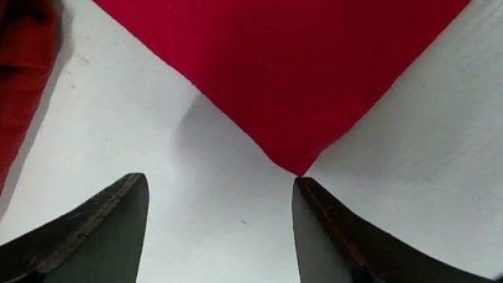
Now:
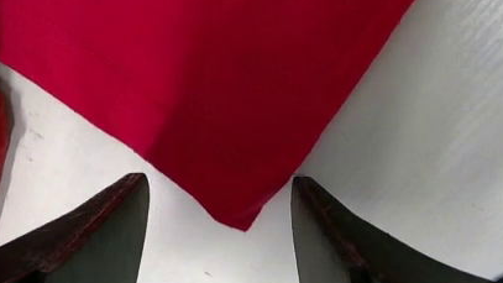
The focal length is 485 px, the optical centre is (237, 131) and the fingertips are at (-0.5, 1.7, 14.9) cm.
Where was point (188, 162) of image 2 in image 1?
[245, 100]
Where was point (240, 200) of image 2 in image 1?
[298, 143]
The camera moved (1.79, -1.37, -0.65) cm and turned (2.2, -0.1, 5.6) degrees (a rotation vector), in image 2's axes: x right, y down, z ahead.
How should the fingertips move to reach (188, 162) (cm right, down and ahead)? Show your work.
In image 1: (245, 100)
Lens distortion: small
Without the rotation = (245, 100) rotated by (-2.2, 0.1, -5.6) degrees = (244, 118)
Shift in x = 244 - 188 = 56 px
Pixels from centre = 244 - 237 = 7 px
Depth = (focal length * move right - pixels from centre * move ahead) / shift = (485 * 1.79 - 7 * (-0.65)) / 56 = (868.15 - (-4.55)) / 56 = 872.7 / 56 = 15.6 cm
Right of the camera = (x - centre x) * depth / focal length = (188 - 237) * 15.6 / 485 = -1.6 cm
Down from the camera = (y - centre y) * depth / focal length = (162 - 131) * 15.6 / 485 = 1.0 cm
Offset = (right, down, depth) - fingertips = (-1.6, 1.0, 15.6) - (-0.5, 1.7, 14.9) = (-1.1, -0.7, 0.7) cm
Between the fingers? maybe
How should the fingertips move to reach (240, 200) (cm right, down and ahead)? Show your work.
In image 1: (298, 143)
Lens distortion: small
Without the rotation = (298, 143) rotated by (-2.2, 0.1, -5.6) degrees = (301, 156)
Shift in x = 301 - 240 = 61 px
Pixels from centre = 301 - 237 = 64 px
Depth = (focal length * move right - pixels from centre * move ahead) / shift = (485 * 1.79 - 64 * (-0.65)) / 61 = (868.15 - (-41.6)) / 61 = 909.75 / 61 = 14.9 cm
Right of the camera = (x - centre x) * depth / focal length = (240 - 237) * 14.9 / 485 = 0.1 cm
Down from the camera = (y - centre y) * depth / focal length = (200 - 131) * 14.9 / 485 = 2.1 cm
Offset = (right, down, depth) - fingertips = (0.1, 2.1, 14.9) - (-0.5, 1.7, 14.9) = (0.6, 0.4, 0.0) cm
Between the fingers? yes
